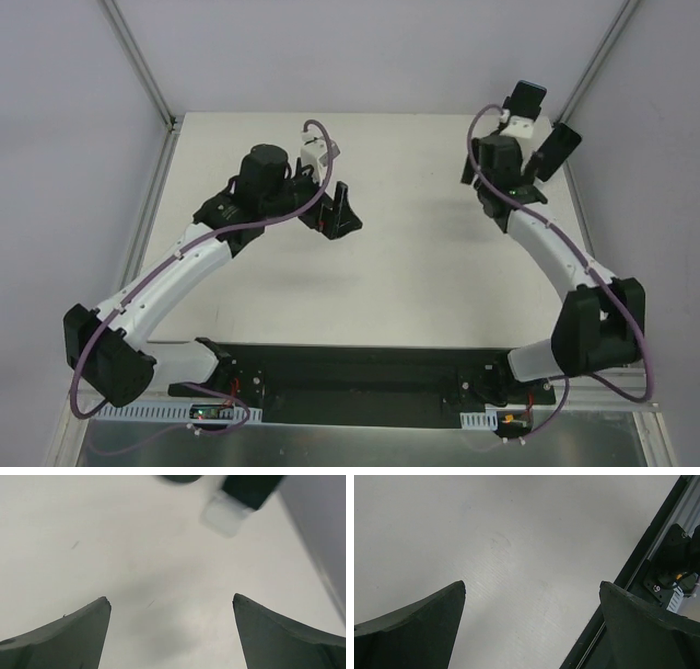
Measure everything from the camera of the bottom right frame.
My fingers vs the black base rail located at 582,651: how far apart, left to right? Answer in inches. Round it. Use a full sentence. Laterally, the black base rail located at 582,651 lies away from the gripper tips by 3 inches right.
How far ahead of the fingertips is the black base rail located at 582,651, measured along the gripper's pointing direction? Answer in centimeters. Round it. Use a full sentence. The black base rail located at 582,651 lies ahead of the gripper tips, along the gripper axis, by 6 centimeters.
